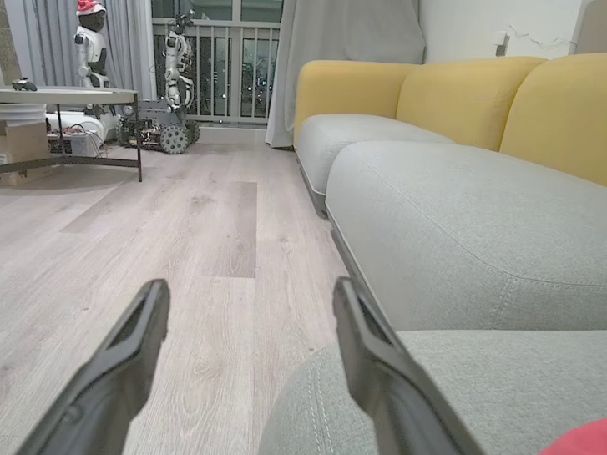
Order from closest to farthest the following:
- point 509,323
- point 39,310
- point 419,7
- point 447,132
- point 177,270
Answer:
point 509,323, point 39,310, point 177,270, point 447,132, point 419,7

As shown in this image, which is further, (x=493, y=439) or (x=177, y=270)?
(x=177, y=270)

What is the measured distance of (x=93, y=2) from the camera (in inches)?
110.69

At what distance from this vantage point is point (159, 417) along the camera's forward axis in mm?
694

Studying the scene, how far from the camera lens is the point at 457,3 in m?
2.655

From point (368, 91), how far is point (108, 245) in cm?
190.1

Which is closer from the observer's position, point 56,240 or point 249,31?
point 56,240

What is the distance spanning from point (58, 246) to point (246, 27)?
286.3 centimetres

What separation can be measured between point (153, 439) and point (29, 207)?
4.675 ft

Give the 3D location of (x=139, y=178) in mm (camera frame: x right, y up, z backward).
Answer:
(-890, 263, -2164)

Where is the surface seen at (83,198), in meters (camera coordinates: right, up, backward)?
(-1.018, 0.132, -1.814)

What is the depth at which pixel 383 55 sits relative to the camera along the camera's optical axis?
3.189 metres

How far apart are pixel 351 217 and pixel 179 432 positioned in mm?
727

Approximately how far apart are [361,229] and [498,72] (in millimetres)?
990

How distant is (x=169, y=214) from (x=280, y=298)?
0.794 meters

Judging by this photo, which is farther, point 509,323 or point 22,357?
point 22,357

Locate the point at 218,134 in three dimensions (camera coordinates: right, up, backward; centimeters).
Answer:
(-75.5, 81.3, -361.9)

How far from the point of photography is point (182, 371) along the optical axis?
811 mm

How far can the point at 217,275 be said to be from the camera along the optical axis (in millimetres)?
1206

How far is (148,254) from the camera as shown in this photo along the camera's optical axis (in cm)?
131.4

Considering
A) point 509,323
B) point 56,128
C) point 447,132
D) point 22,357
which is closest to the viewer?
point 509,323

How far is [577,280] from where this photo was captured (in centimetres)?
55.9

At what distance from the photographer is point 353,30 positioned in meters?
3.216
